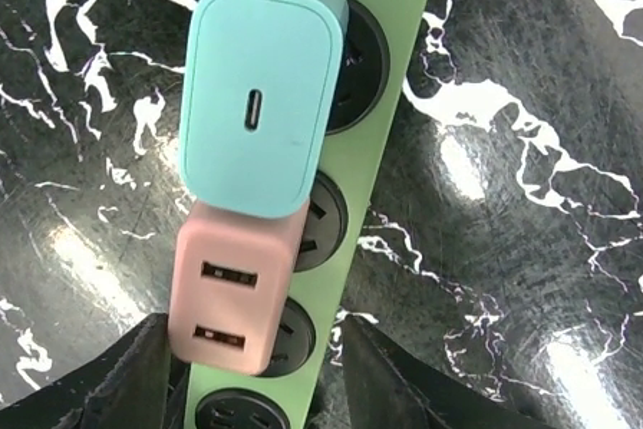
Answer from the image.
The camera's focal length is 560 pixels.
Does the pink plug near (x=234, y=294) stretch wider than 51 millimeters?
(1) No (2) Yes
(1) No
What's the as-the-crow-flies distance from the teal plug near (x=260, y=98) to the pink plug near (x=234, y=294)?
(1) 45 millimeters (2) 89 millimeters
(1) 45 millimeters
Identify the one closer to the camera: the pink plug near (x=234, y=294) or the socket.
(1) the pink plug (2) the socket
(1) the pink plug
